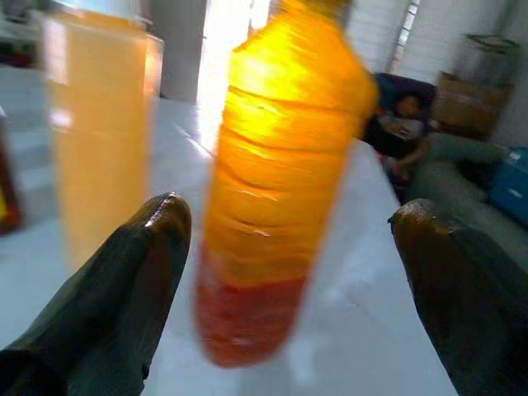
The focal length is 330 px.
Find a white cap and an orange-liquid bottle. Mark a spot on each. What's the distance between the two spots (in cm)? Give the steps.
White cap: at (127, 12), depth ≈ 15.0 cm
Orange-liquid bottle: at (301, 95), depth ≈ 11.3 cm
Difference in the image plane ≈ 8.9 cm
Depth difference = 15.0 − 11.3 = 3.7 cm
Straight-line distance = √(difference in the image plane² + depth difference²) = √(8.9² + 3.7²) = 9.6 cm
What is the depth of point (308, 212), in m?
0.133
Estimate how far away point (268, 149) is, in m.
0.116
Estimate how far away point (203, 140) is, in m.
0.497
